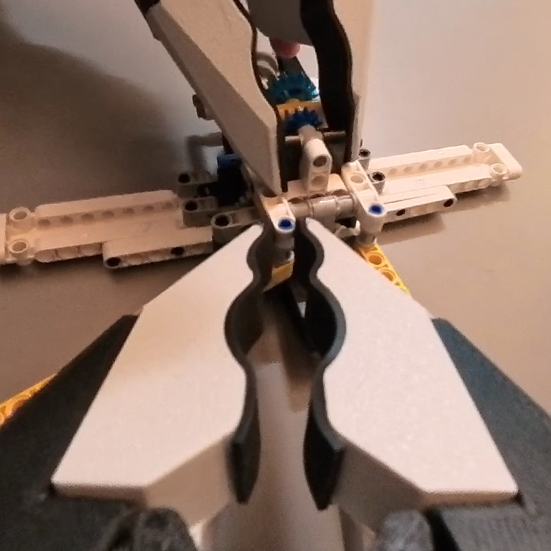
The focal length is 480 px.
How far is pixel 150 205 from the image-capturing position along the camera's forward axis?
198 millimetres

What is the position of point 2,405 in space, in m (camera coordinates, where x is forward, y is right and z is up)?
(0.158, -0.088, -0.042)

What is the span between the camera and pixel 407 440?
7.1 centimetres

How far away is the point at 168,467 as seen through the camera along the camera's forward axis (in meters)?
0.067

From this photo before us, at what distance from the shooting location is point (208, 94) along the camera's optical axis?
5.43 inches

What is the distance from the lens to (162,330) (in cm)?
9.1

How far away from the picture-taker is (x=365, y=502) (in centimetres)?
7.1

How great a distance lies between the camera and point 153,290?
189mm

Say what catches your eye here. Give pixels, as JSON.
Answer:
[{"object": "blue pin", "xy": [283, 226]}]

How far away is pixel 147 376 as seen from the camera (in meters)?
0.082
